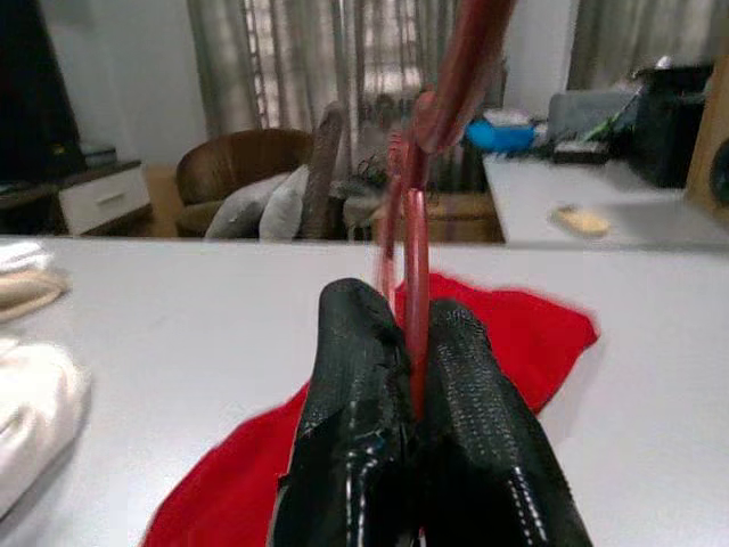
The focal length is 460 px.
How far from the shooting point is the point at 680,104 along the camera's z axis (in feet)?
2.86

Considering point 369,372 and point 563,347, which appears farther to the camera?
point 563,347

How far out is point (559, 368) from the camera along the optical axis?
0.40 m

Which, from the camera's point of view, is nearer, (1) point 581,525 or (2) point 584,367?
(1) point 581,525

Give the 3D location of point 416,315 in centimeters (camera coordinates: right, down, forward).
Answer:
(0.9, 0.7, 7.9)

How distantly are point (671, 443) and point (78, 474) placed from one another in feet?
1.45

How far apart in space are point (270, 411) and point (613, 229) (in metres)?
0.64

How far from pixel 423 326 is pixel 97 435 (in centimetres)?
40.7

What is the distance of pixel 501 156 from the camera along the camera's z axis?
135.2 cm

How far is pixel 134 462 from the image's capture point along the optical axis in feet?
1.17

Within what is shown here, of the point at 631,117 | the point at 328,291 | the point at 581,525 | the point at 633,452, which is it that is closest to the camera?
the point at 581,525

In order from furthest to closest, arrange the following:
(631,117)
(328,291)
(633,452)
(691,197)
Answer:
(631,117), (691,197), (633,452), (328,291)

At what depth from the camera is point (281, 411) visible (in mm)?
370

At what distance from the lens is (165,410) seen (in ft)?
1.35

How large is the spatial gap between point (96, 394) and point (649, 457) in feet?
1.54

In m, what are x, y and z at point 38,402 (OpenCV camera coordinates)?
(-0.249, 0.100, 0.356)

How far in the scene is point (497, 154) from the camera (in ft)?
4.54

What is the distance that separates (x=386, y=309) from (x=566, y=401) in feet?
1.21

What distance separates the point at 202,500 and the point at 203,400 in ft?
0.47

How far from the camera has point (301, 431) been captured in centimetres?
6.2

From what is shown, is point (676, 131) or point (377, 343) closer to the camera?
point (377, 343)

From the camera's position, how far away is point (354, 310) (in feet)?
0.25

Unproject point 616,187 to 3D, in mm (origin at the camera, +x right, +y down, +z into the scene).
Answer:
(533, -178, 975)
